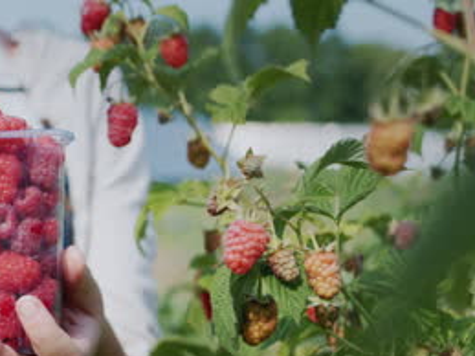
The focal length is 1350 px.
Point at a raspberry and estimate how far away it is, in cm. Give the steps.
Pixel: (244, 244)
Edge pixels: (233, 272), (254, 222)
Size in pixels = √((254 − 233)² + (272 − 222)²) = 54 px
Physical size ≈ 2.5 cm
Distance from the camera = focal length × physical size / size in pixels = 1350 × 2.5 / 54 = 62.5 cm
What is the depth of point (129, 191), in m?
1.104
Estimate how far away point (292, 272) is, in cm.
64.7
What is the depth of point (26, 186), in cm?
71.9
